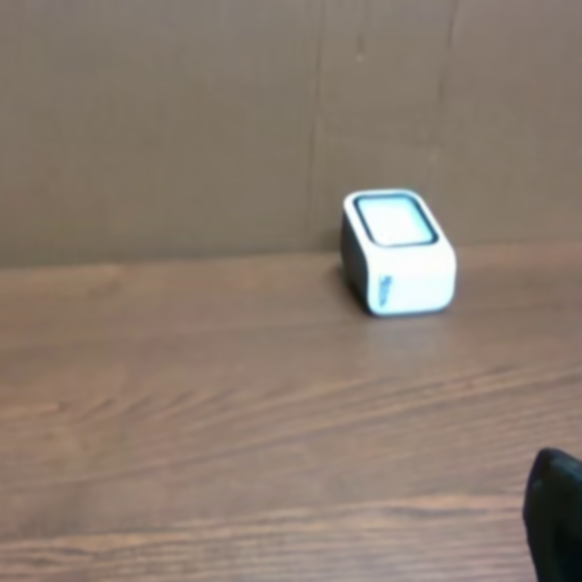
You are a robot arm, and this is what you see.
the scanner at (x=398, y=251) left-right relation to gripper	right
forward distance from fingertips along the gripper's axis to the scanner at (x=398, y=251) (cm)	39.7
